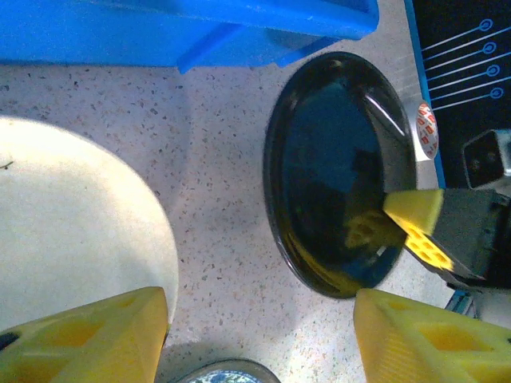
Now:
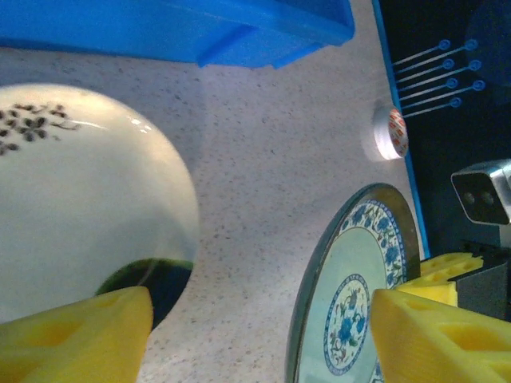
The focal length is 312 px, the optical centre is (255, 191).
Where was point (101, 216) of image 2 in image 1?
[47, 275]
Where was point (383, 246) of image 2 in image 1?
hidden
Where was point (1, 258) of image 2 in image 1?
out of view
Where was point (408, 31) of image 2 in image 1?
[442, 10]
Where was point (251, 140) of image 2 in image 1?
[250, 155]
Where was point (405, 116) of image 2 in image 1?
[435, 109]
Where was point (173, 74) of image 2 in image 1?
[148, 83]
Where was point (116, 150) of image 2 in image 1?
[68, 188]
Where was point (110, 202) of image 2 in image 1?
[61, 255]
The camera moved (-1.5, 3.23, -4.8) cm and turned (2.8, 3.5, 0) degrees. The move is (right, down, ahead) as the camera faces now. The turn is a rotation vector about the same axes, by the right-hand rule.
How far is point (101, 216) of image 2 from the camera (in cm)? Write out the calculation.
Match in image 1: (47, 275)
Lens distortion: small
Corrected for the turn = (47, 275) rotated by (-2.8, -3.5, 0) degrees = (15, 296)
Parallax in x = 15 - 101 = -86 px
Pixels from centre = 15 - 255 = -240 px
Depth = (focal length * move right - pixels from centre * move ahead) / parallax = (312 * (-1.5) - (-240) * (-4.8)) / (-86) = (-468 - 1152) / (-86) = -1620 / (-86) = 18.8 cm
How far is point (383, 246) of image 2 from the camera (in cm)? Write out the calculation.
Match in image 1: hidden, so can't triangulate
Estimated depth: about 19.8 cm
